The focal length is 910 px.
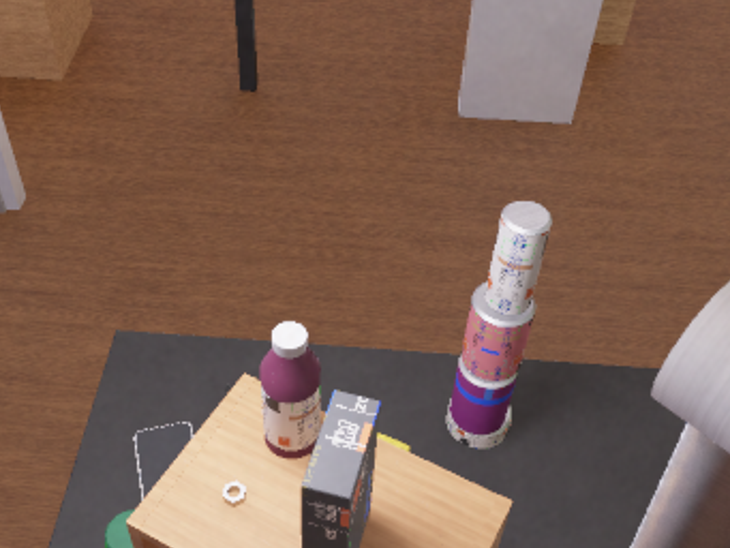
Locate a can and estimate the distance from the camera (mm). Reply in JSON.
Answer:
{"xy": [516, 257], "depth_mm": 980}

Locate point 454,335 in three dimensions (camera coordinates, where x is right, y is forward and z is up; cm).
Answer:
(22.0, 225.7, -15.0)

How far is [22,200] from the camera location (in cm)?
250.6

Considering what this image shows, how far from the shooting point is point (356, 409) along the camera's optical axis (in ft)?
2.326

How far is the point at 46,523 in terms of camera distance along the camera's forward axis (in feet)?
6.088

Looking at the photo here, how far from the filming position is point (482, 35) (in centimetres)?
265.9

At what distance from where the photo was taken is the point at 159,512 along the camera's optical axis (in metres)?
0.827

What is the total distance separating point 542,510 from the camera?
1.165m

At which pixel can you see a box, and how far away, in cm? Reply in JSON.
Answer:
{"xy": [337, 493], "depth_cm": 65.8}

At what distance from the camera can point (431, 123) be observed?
2.847m

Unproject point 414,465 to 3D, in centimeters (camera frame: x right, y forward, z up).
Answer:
(4.7, 87.4, -18.3)

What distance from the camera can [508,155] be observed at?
2753 millimetres
